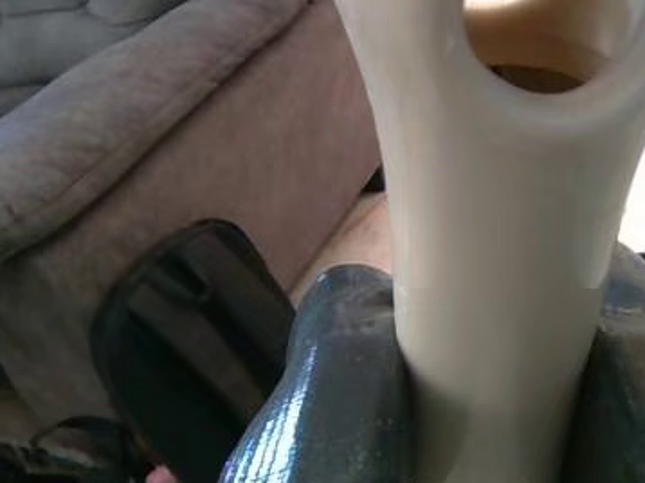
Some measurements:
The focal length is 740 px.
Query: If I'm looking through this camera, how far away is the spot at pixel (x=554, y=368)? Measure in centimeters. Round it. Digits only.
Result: 7
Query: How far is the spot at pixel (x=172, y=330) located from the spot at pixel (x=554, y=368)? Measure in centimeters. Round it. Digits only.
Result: 86
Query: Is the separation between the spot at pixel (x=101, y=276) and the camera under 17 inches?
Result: nope
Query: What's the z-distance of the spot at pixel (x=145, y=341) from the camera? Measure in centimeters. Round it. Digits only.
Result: 89
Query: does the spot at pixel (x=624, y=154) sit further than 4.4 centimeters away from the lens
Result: yep
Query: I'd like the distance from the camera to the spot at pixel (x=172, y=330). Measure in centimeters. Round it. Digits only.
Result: 90
